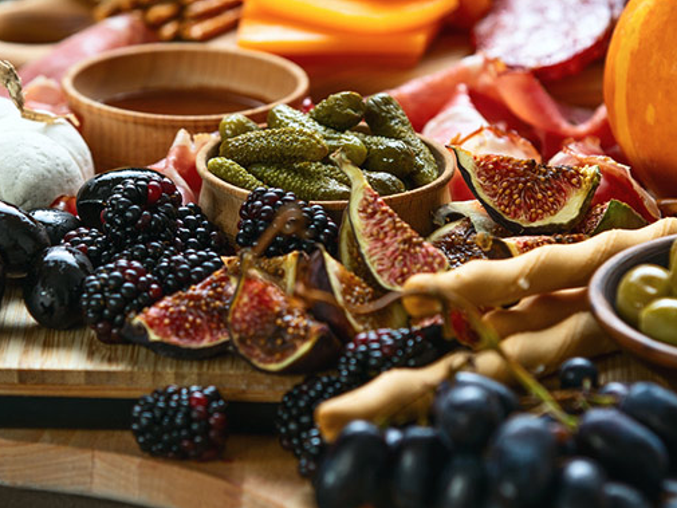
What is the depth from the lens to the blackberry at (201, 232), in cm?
214.6
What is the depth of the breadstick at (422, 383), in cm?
173.9
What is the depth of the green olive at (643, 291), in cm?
180.4
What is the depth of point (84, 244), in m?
2.104
